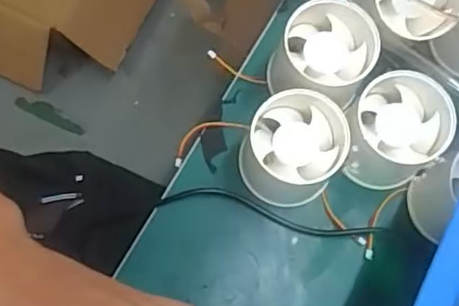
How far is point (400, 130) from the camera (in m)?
0.307
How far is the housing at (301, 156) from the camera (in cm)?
32.8
